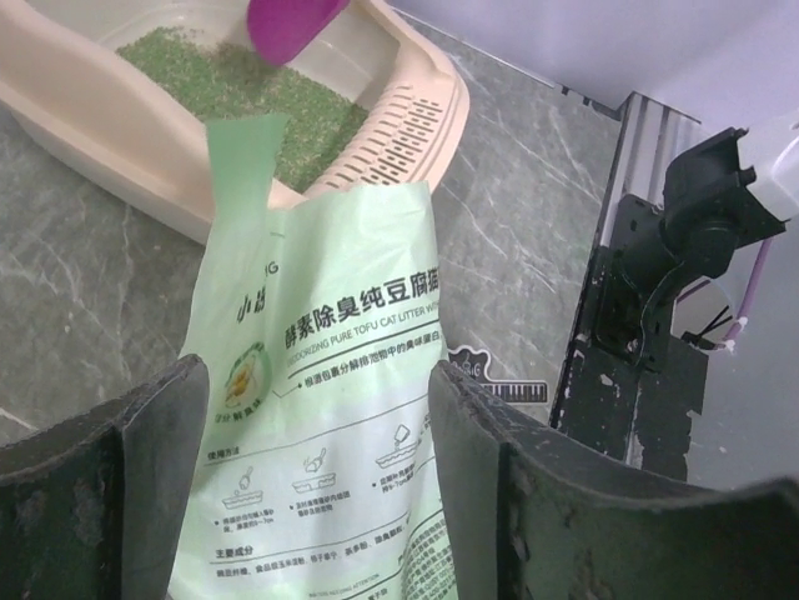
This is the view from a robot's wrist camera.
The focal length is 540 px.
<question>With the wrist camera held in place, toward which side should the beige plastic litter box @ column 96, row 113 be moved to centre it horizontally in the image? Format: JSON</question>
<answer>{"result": "right"}</answer>
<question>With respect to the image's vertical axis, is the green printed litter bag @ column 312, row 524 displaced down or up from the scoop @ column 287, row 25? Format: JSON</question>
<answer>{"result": "down"}</answer>
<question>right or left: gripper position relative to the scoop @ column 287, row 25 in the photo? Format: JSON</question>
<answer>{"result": "right"}</answer>
